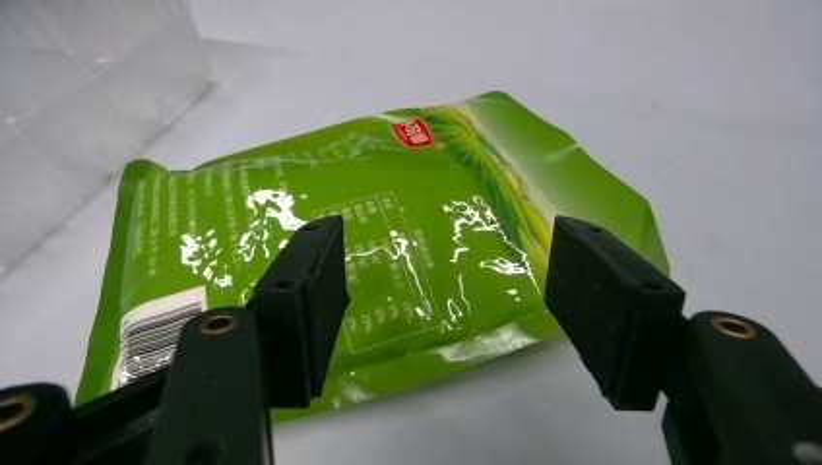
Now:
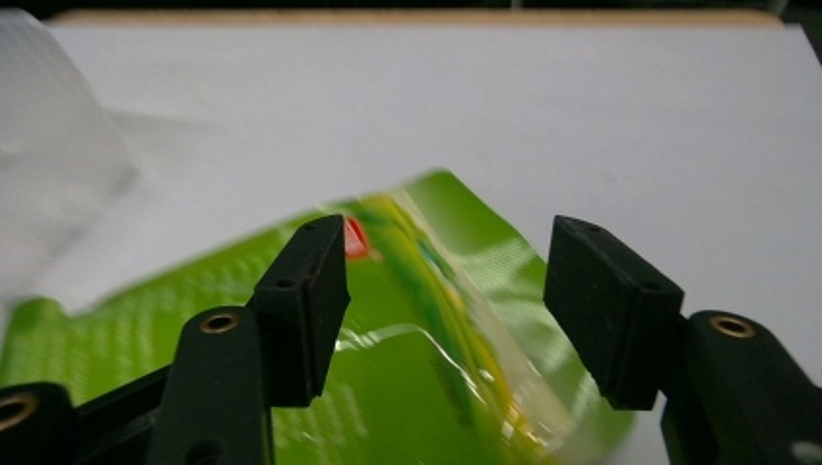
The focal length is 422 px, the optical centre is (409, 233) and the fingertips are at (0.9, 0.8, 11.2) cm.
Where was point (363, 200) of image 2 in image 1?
[425, 108]
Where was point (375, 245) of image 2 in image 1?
[438, 138]
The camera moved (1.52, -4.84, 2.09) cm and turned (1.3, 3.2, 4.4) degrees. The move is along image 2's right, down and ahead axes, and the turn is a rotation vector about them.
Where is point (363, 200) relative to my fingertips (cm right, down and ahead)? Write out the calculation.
In image 1: (425, 108)
Lens distortion: small
With the camera's turn undone = (425, 108) rotated by (-1.3, -3.2, -4.4) degrees = (392, 118)
Parallax in y = 118 - 200 = -82 px
Pixels from centre = 118 - 233 = -115 px
Depth = (focal length * move down - pixels from centre * move ahead) / parallax = (422 * (-4.84) - (-115) * 2.09) / (-82) = (-2042.48 - (-240.35)) / (-82) = -1802.13 / (-82) = 22.0 cm
Right of the camera = (x - centre x) * depth / focal length = (363 - 409) * 22.0 / 422 = -2.4 cm
Down from the camera = (y - centre y) * depth / focal length = (200 - 233) * 22.0 / 422 = -1.7 cm
From the fingertips = (right, down, depth) - fingertips = (-2.4, -1.7, 22.0) - (0.9, 0.8, 11.2) = (-3.3, -2.5, 10.8) cm
Between the fingers? no
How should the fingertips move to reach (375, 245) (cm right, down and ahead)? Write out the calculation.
In image 1: (438, 138)
Lens distortion: small
With the camera's turn undone = (438, 138) rotated by (-1.3, -3.2, -4.4) degrees = (407, 147)
Parallax in y = 147 - 245 = -98 px
Pixels from centre = 147 - 233 = -86 px
Depth = (focal length * move down - pixels from centre * move ahead) / parallax = (422 * (-4.84) - (-86) * 2.09) / (-98) = (-2042.48 - (-179.74)) / (-98) = -1862.74 / (-98) = 19.0 cm
Right of the camera = (x - centre x) * depth / focal length = (375 - 409) * 19.0 / 422 = -1.5 cm
Down from the camera = (y - centre y) * depth / focal length = (245 - 233) * 19.0 / 422 = 0.5 cm
From the fingertips = (right, down, depth) - fingertips = (-1.5, 0.5, 19.0) - (0.9, 0.8, 11.2) = (-2.4, -0.3, 7.8) cm
Between the fingers? no
